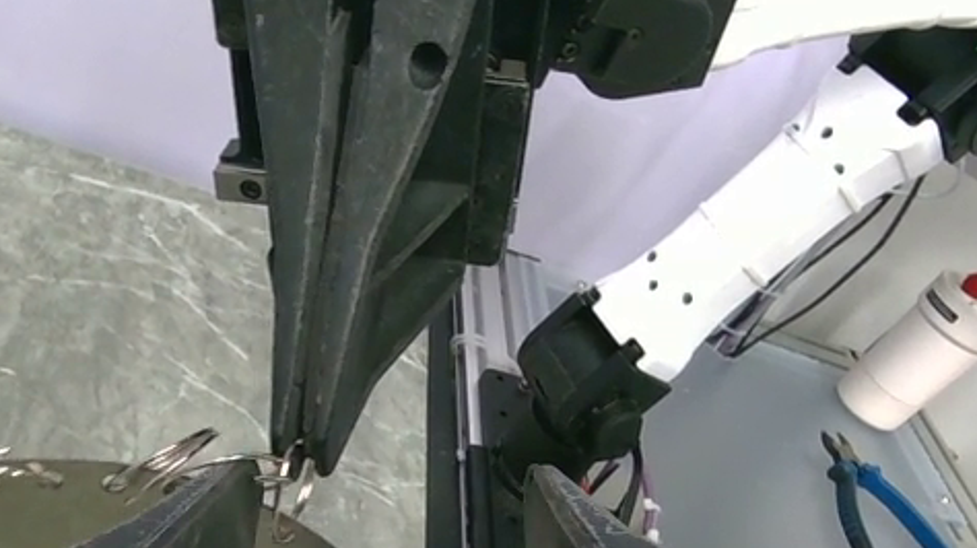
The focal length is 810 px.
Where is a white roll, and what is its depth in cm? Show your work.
Location: (953, 326)
Opposite edges: (903, 316), (952, 380)
Size in the image = sqrt((952 - 903)^2 + (380 - 316)^2) = 81 px
Physical size: about 7.7 cm
Distance from the camera = focal length * physical size / size in the image = 810 * 7.7 / 81 = 77.0 cm
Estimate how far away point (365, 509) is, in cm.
52.6
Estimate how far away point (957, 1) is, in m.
0.340
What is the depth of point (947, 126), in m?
0.404
